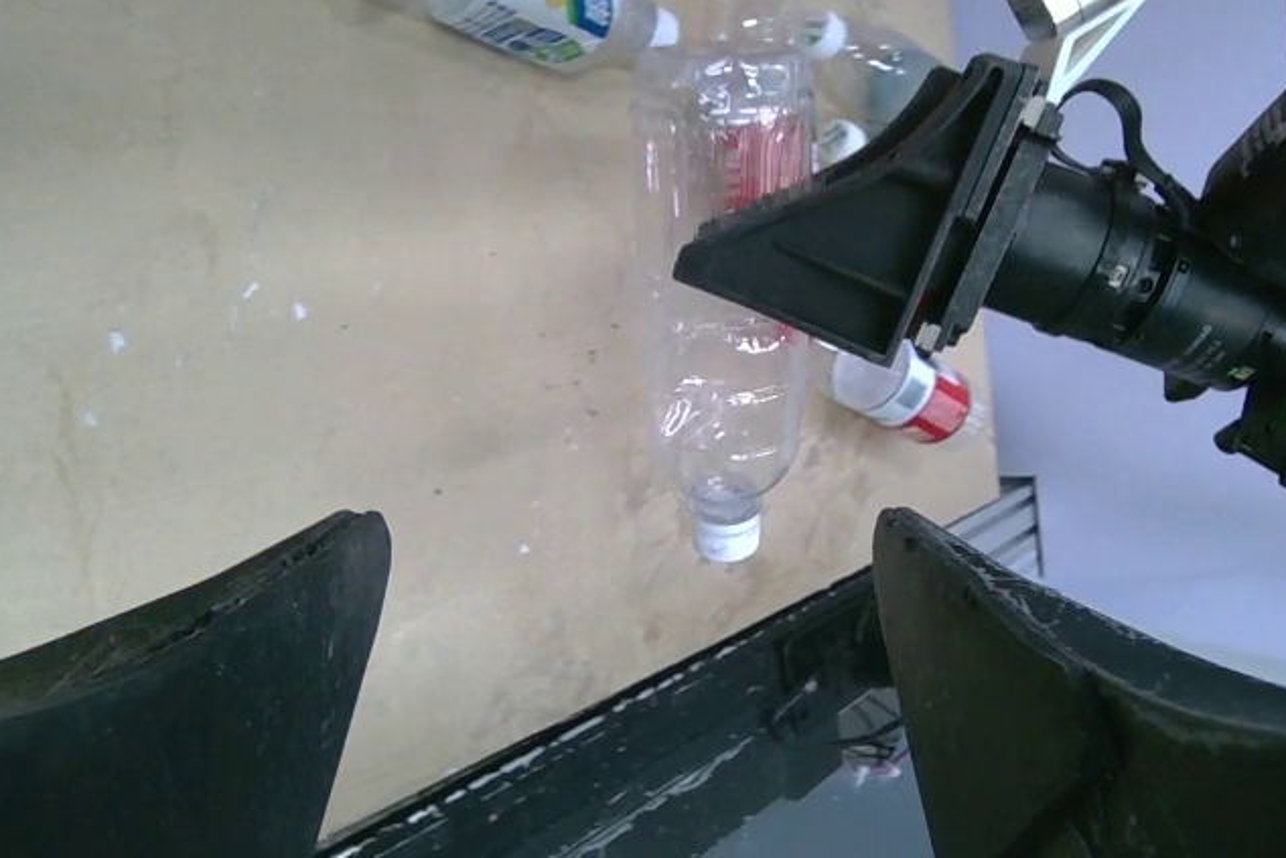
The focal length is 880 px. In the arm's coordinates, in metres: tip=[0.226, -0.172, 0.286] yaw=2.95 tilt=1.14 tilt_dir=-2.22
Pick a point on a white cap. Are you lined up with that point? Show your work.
White cap: pixel (727, 542)
Where the gripper would land if lowered straight down: (167, 491)
Error right in the image ≈ 0.181 m
Error up in the image ≈ -0.020 m
Image right, in the arm's axes = (cos(yaw), sin(yaw)) = (cos(2.95), sin(2.95)) = (-0.982, 0.190)
Image up, in the arm's axes = (-sin(yaw), cos(yaw)) = (-0.190, -0.982)
Move = error right × image right + error up × image up = 0.181 × (-0.982, 0.190) + (-0.020) × (-0.190, -0.982) = (-0.174, 0.054) m
Goal = tip + move = (0.226, -0.172) + (-0.174, 0.054) = (0.052, -0.118) m
Distance to move = √((-0.174)² + 0.054²) = 0.182 m
Lined up (within 0.02 m)? 0.182 ≥ 0.02, so no
